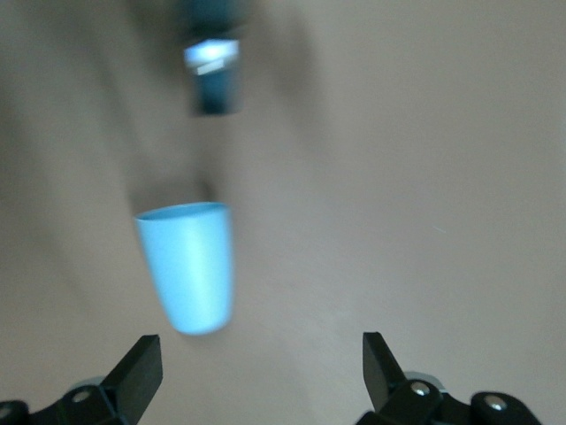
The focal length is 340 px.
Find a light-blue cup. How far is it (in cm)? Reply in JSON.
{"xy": [186, 239], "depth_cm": 26.7}
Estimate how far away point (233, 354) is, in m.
0.358
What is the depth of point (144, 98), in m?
0.328
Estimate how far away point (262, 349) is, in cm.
36.4
